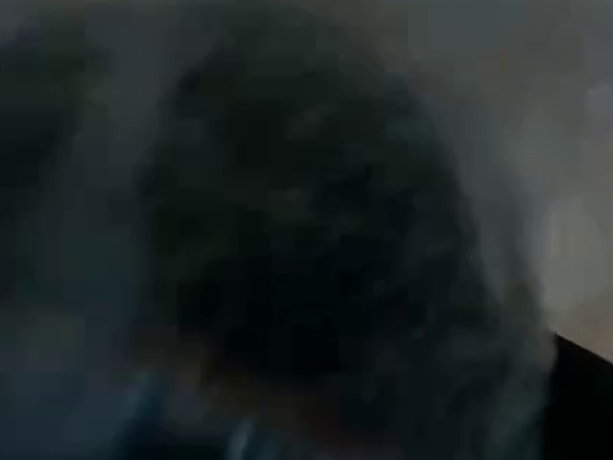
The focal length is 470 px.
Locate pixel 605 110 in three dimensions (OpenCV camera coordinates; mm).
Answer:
(88, -36, 128)

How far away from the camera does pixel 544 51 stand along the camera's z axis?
0.124 metres

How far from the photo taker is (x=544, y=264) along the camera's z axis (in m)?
0.153

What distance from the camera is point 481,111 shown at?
0.133m

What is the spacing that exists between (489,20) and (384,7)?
0.095 ft

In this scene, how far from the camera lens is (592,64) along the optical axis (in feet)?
0.405

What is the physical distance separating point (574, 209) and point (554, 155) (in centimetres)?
2.1

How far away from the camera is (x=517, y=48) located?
4.90 inches

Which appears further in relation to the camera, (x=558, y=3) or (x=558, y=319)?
(x=558, y=319)

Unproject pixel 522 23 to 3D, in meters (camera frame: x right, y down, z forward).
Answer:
(0.059, -0.056, 0.122)

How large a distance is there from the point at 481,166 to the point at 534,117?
0.068ft

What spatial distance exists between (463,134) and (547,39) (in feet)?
0.111

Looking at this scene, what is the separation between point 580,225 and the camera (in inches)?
5.74

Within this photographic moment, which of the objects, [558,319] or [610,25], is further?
[558,319]

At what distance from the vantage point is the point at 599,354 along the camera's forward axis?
0.168 metres

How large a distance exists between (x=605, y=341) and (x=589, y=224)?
53mm

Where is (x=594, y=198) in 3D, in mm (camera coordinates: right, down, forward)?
(93, -10, 141)

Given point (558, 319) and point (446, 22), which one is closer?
point (446, 22)

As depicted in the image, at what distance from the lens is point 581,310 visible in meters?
0.161

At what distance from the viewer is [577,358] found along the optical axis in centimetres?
7.1

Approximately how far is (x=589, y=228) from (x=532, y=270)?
0.023m
